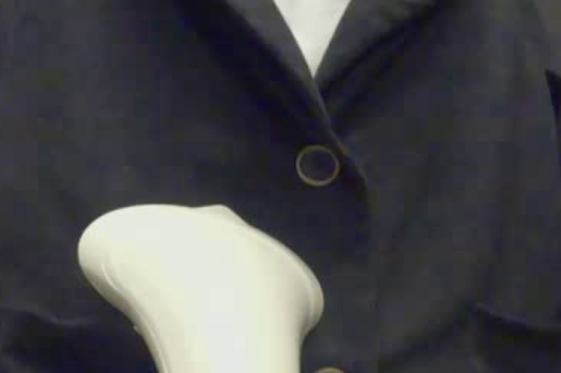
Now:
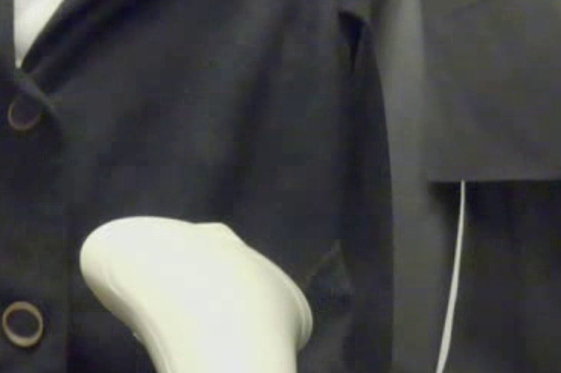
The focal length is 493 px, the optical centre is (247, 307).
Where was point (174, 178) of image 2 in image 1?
[457, 241]
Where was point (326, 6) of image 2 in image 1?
[536, 66]
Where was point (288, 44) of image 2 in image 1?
[521, 108]
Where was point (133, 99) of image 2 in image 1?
[415, 158]
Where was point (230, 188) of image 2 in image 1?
[496, 249]
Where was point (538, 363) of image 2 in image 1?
out of view
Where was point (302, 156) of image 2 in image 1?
[541, 218]
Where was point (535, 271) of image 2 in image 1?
out of view
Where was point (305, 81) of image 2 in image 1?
[537, 146]
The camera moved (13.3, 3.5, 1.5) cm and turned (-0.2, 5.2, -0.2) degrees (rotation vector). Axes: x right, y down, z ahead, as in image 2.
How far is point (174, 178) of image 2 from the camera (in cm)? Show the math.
Same point in image 1: (457, 241)
Lens distortion: too large to triangulate
Depth by eye ≈ 24.9 cm
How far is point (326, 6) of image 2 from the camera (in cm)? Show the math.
Same point in image 1: (536, 66)
Lens distortion: too large to triangulate
Depth by eye ≈ 26.9 cm
